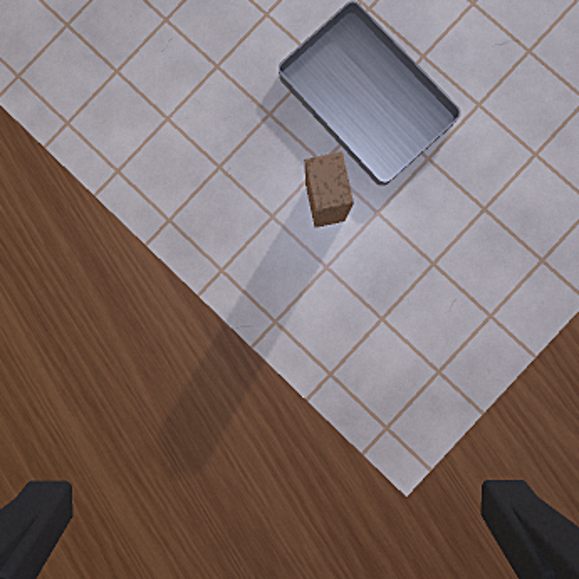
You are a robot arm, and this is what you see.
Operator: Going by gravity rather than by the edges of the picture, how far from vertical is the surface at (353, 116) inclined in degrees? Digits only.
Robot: 90
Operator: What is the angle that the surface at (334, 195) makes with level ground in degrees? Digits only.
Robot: 1
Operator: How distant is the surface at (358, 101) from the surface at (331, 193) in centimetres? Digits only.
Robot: 14
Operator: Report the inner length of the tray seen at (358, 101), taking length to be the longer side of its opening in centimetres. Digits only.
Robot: 12
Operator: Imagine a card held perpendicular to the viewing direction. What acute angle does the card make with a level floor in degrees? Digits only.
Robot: 2
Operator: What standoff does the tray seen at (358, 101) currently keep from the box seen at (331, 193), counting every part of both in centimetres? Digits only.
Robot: 2
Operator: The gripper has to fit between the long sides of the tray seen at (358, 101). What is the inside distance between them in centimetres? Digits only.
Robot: 8
